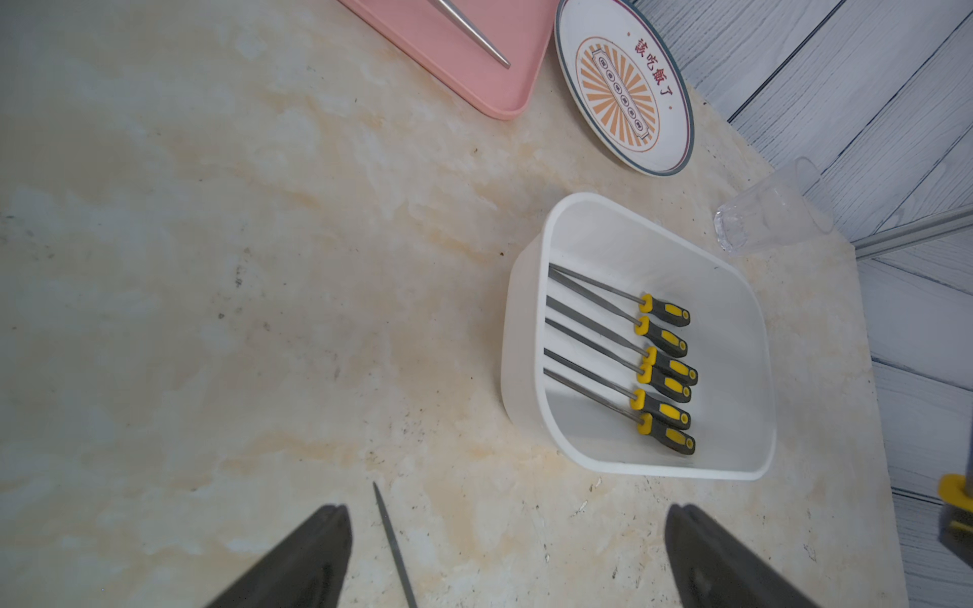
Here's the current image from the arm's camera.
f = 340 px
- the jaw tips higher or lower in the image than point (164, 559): Higher
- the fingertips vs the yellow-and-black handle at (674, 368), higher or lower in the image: Lower
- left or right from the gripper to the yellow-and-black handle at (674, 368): Right
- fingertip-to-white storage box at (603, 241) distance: 21.7 cm
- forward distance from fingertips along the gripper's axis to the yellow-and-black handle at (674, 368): 18.6 cm
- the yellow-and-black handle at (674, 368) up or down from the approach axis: Down
